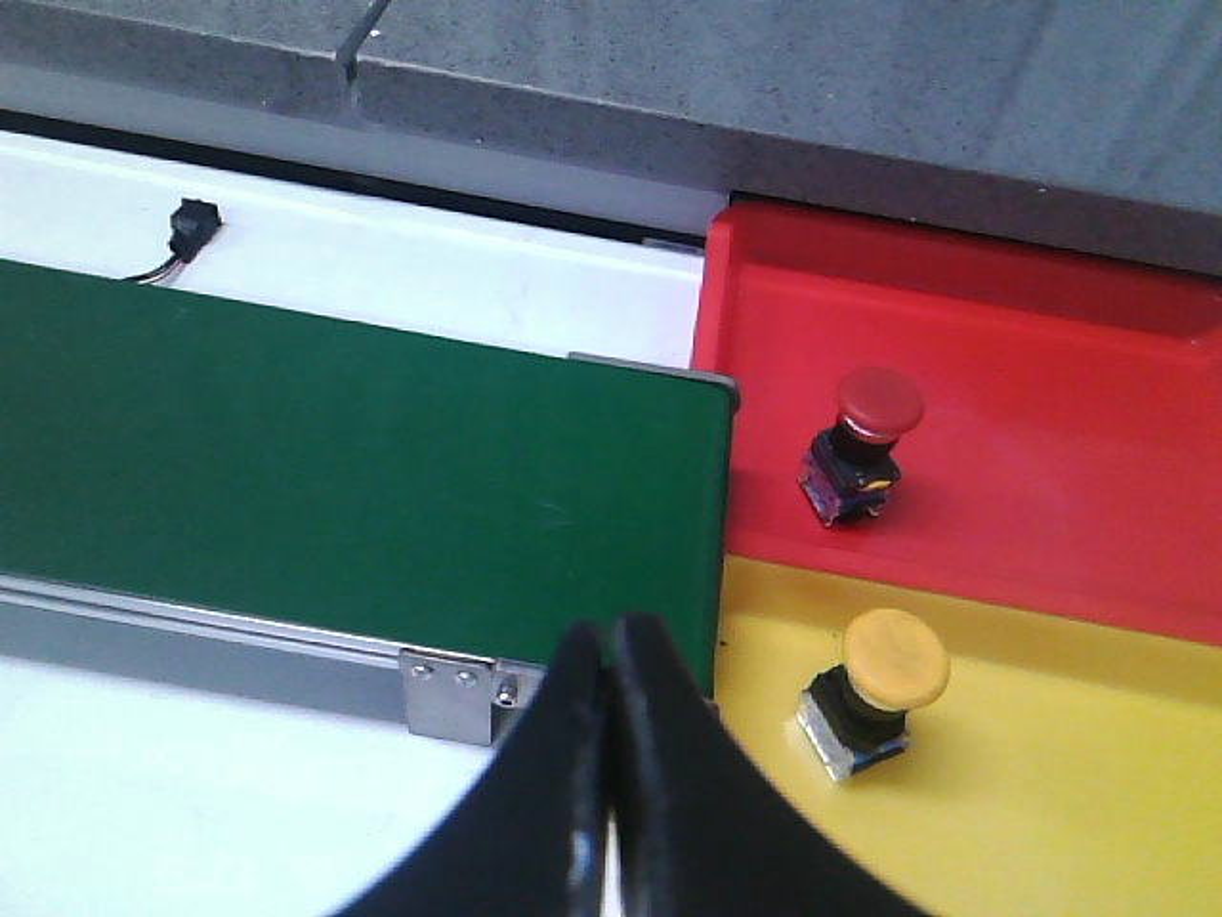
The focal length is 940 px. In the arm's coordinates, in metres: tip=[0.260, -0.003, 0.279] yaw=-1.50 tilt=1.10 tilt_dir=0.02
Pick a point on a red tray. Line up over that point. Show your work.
Red tray: at (1058, 491)
Going straight down, the gripper lands: below the image
Offset right in the image: about 0.252 m
Offset up in the image: about 0.251 m
Image right, in the arm's axes = (cos(yaw), sin(yaw)) = (cos(-1.50), sin(-1.50)) = (0.071, -0.997)
Image up, in the arm's axes = (-sin(yaw), cos(yaw)) = (0.997, 0.071)
Move = offset right * image right + offset up * image up = 0.252 * (0.071, -0.997) + 0.251 * (0.997, 0.071) = (0.268, -0.233) m
Target = tip + move = (0.260, -0.003) + (0.268, -0.233) = (0.528, -0.236) m
Distance to move = sqrt(0.268^2 + (-0.233)^2) = 0.355 m
Lined up already (within 0.02 m)? 0.355 >= 0.02, so no
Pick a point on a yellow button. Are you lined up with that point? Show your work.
Yellow button: at (898, 660)
Going straight down, the gripper lands: below the image
Offset right in the image: about 0.116 m
Offset up in the image: about 0.111 m
Image right, in the arm's axes = (cos(yaw), sin(yaw)) = (cos(-1.50), sin(-1.50)) = (0.071, -0.997)
Image up, in the arm's axes = (-sin(yaw), cos(yaw)) = (0.997, 0.071)
Move = offset right * image right + offset up * image up = 0.116 * (0.071, -0.997) + 0.111 * (0.997, 0.071) = (0.119, -0.108) m
Target = tip + move = (0.260, -0.003) + (0.119, -0.108) = (0.379, -0.111) m
Distance to move = sqrt(0.119^2 + (-0.108)^2) = 0.161 m
Lined up (within 0.02 m)? 0.161 >= 0.02, so no
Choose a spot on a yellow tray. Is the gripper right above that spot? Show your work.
Yellow tray: at (1054, 788)
Going straight down, the gripper lands: below the image
Offset right in the image: about 0.203 m
Offset up in the image: about 0.099 m
Image right, in the arm's axes = (cos(yaw), sin(yaw)) = (cos(-1.50), sin(-1.50)) = (0.071, -0.997)
Image up, in the arm's axes = (-sin(yaw), cos(yaw)) = (0.997, 0.071)
Move = offset right * image right + offset up * image up = 0.203 * (0.071, -0.997) + 0.099 * (0.997, 0.071) = (0.113, -0.195) m
Target = tip + move = (0.260, -0.003) + (0.113, -0.195) = (0.373, -0.198) m
Distance to move = sqrt(0.113^2 + (-0.195)^2) = 0.225 m
Lined up (within 0.02 m)? 0.225 >= 0.02, so no
